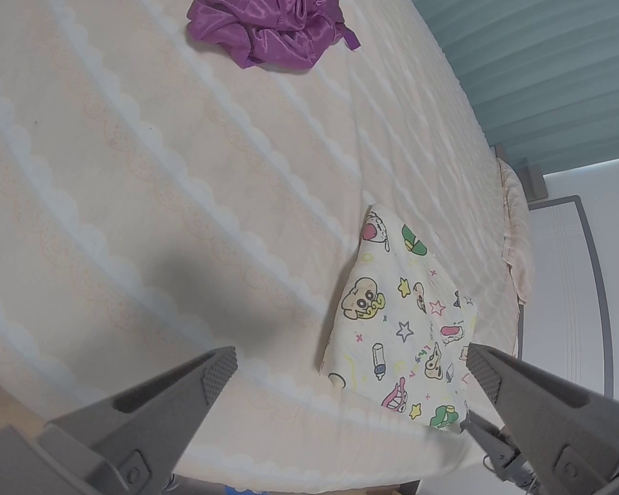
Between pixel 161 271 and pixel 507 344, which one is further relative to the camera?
pixel 507 344

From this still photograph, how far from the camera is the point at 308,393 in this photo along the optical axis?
0.208m

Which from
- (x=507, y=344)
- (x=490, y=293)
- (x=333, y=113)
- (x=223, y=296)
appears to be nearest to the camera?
(x=223, y=296)

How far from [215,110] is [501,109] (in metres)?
1.696

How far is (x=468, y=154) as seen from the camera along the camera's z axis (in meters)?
0.678

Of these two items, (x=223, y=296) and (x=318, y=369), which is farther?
(x=318, y=369)

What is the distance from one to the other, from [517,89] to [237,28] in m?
1.633

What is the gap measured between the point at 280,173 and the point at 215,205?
0.070 m

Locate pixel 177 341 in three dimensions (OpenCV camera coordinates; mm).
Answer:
(-89, 63, 154)

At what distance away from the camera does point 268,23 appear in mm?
181

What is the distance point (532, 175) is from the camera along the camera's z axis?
4.010 ft

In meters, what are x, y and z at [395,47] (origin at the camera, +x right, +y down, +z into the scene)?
(0.182, -0.461, 0.437)

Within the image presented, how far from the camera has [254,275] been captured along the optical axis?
0.197 meters

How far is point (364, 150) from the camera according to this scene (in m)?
0.308

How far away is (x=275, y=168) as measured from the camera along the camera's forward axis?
0.221 m

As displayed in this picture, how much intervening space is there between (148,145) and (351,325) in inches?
8.44

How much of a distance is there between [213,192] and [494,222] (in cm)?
96.9

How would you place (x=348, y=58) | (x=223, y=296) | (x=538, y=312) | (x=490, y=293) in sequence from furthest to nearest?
1. (x=538, y=312)
2. (x=490, y=293)
3. (x=348, y=58)
4. (x=223, y=296)

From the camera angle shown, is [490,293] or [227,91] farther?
[490,293]

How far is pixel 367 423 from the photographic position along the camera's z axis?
0.245m

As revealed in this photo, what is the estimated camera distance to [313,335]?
222mm

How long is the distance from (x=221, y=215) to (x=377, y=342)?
181 mm

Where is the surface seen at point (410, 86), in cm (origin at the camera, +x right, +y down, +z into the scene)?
(21.5, -36.0, 44.8)
